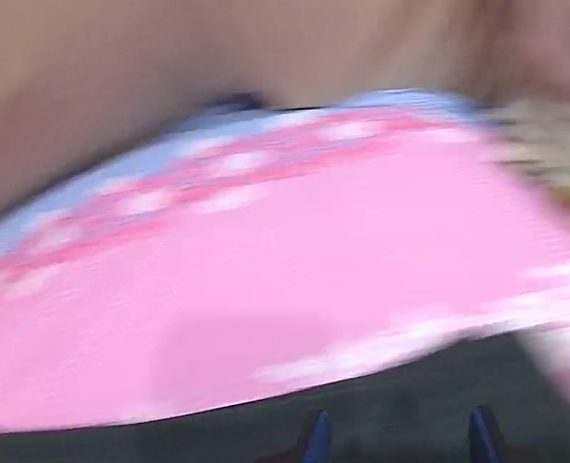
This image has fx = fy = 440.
Question: what is distance between the surface at 53,285 and the surface at 160,5
Answer in a sentence.
Answer: The surface at 160,5 lies at a distance from the surface at 53,285 of about 24.7 cm.

Question: Quick sanity check: the surface at 329,373 more than 10 cm out from the camera?
Answer: yes

Question: Taking the surface at 527,291 as the reference, how far behind it is the surface at 53,285 in depth? Answer in a sentence.
Answer: The surface at 53,285 is more remote from the camera than the surface at 527,291 by 12.8 cm.

Question: What's the distance to the surface at 77,304 from the camera position? Answer in a sentence.
Answer: Along the camera's viewing axis, the surface at 77,304 is 28.8 cm out.

Question: Tell me the distance between the surface at 77,304 and the surface at 430,308. Answer in a sentence.
Answer: The actual distance between the surface at 77,304 and the surface at 430,308 is close to 23.4 cm.

Question: What distance separates the surface at 430,308 from the camera? Answer in a sentence.
Answer: The surface at 430,308 appears at a camera distance of 20.2 cm.

Question: Check whether the distance from the camera to the surface at 160,5 exceeds 20 cm.
Answer: yes

Question: How far does the camera sit from the surface at 241,261? Answer in a sentence.
Answer: From where the picture was taken, the surface at 241,261 is about 27.1 cm away.

